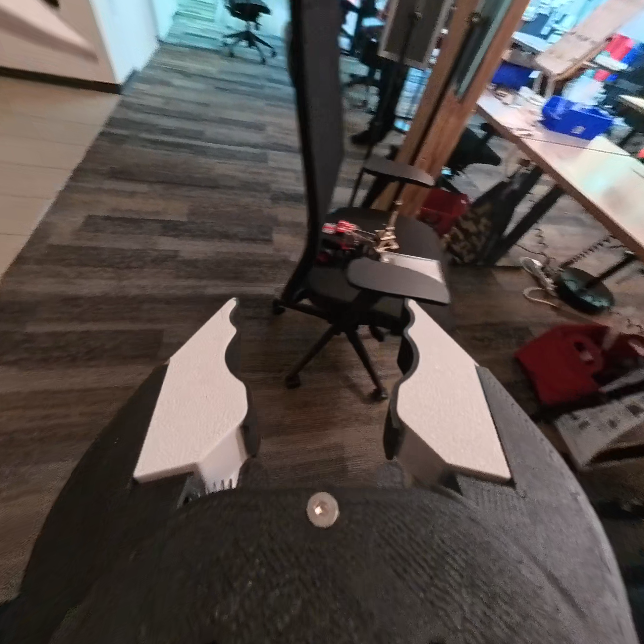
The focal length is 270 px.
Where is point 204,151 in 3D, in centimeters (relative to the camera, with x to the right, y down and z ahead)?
(-90.3, -131.3, 207.5)

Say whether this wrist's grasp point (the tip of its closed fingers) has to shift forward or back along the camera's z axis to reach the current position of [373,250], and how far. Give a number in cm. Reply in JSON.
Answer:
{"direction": "forward", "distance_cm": 76.7}

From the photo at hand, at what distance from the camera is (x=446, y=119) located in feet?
3.751

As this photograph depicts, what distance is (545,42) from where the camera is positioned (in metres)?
3.415

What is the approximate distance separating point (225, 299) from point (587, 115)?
6.865 feet

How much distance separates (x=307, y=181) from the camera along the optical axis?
50.9 centimetres

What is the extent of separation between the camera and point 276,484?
956 mm

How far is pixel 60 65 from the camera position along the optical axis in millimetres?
2142

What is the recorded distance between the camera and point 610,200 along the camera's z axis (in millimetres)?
1060

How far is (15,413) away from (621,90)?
702.6 cm

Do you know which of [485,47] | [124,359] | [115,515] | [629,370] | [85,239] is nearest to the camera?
[115,515]

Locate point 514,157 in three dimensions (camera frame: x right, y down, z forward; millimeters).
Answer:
(2313, -1982, 3255)

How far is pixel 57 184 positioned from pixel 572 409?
2.611 m

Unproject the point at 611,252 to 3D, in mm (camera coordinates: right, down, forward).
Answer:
(2573, -618, 2401)

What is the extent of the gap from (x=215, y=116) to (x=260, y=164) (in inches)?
32.66

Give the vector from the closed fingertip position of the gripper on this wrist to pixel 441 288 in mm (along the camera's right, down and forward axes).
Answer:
(276, -62, 471)

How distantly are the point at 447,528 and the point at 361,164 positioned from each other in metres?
2.858

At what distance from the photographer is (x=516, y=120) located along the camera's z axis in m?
1.436

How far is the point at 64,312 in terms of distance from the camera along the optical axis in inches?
45.61

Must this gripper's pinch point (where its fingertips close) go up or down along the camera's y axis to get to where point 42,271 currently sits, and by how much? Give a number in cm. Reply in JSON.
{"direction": "up", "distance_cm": 22.0}

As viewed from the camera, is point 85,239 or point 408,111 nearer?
point 85,239

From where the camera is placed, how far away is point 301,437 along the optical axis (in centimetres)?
105.9

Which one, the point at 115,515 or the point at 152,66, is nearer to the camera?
the point at 115,515

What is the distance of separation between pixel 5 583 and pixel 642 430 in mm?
2376

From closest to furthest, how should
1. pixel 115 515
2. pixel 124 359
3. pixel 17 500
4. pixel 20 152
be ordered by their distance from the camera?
1. pixel 115 515
2. pixel 17 500
3. pixel 124 359
4. pixel 20 152

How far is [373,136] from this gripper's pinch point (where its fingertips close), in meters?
1.633

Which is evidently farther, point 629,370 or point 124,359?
point 629,370
